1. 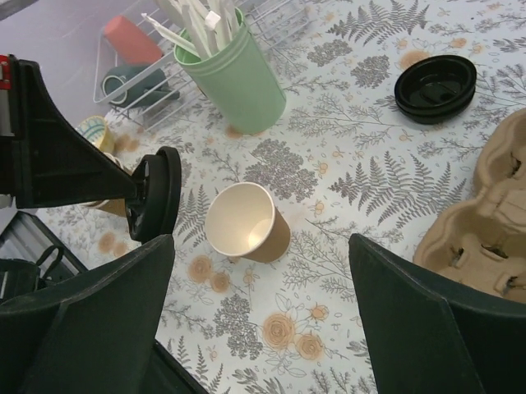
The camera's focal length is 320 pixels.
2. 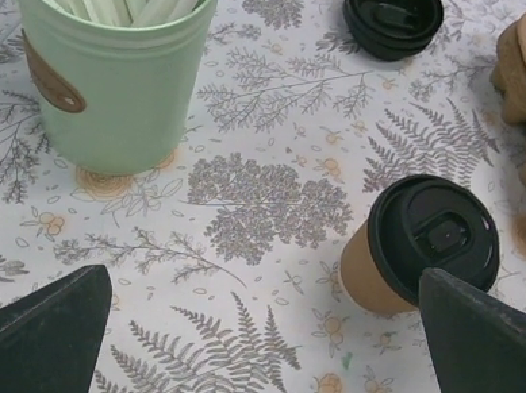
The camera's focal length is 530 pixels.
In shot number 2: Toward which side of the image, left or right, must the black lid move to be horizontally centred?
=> left
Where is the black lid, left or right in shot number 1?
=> right
